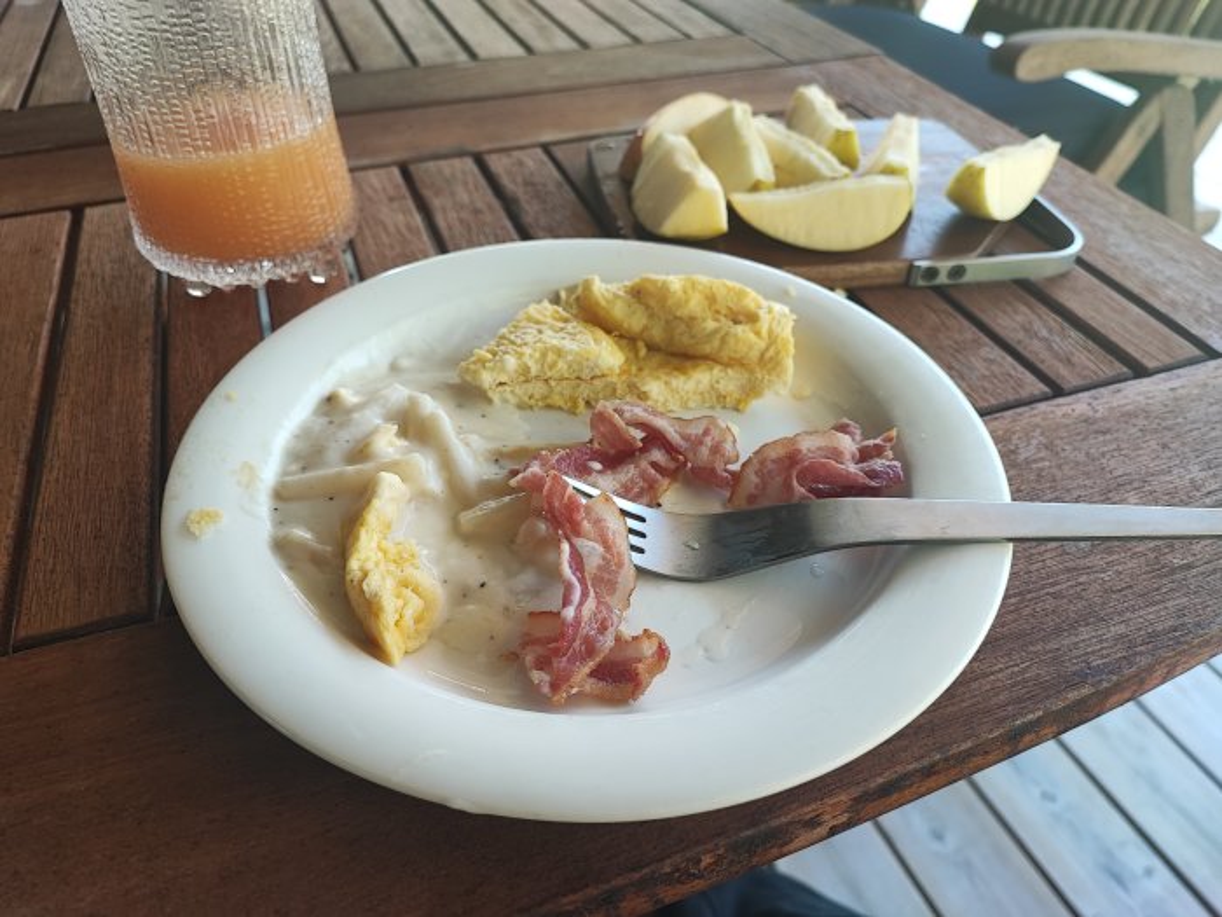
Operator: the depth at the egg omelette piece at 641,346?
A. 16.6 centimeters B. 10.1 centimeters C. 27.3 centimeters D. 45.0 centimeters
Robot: D
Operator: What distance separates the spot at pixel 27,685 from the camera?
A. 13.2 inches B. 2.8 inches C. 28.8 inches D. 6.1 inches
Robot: A
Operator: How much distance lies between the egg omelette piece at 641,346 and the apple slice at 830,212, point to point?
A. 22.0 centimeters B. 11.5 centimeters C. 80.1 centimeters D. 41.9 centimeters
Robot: B
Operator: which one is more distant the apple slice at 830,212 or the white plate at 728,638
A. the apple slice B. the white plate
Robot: A
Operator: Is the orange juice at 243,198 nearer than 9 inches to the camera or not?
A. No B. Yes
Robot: A
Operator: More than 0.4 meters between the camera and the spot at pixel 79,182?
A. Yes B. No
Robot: A
